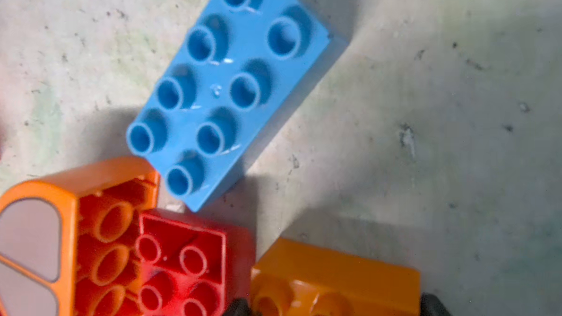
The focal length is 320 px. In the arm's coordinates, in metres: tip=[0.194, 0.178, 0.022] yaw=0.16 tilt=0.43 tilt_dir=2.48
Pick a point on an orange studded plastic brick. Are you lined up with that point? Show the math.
Orange studded plastic brick: at (334, 303)
Going straight down, the gripper lands at: (329, 310)
Offset right in the image ≈ 0.003 m
Offset up in the image ≈ 0.008 m
Image right, in the arm's axes = (cos(yaw), sin(yaw)) = (cos(0.16), sin(0.16)) = (0.987, 0.159)
Image up, in the arm's axes = (-sin(yaw), cos(yaw)) = (-0.159, 0.987)
Move = offset right * image right + offset up * image up = 0.003 * (0.987, 0.159) + 0.008 * (-0.159, 0.987) = (0.002, 0.008) m
Goal = tip + move = (0.194, 0.178) + (0.002, 0.008) = (0.196, 0.186) m
Length of the move = sqrt(0.002^2 + 0.008^2) = 0.008 m
Lined up (within 0.02 m)? 0.008 < 0.02, so yes
